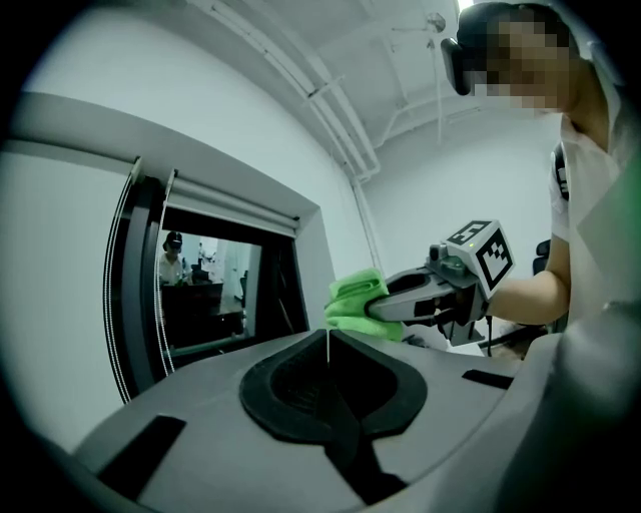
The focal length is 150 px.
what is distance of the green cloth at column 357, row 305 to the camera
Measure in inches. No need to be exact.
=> 7
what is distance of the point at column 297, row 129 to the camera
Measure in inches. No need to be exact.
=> 42
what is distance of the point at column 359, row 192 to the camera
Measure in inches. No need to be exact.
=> 76
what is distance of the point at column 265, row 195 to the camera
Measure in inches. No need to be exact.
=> 27
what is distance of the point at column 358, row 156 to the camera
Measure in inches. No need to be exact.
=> 65
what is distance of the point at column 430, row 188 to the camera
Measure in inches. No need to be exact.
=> 69
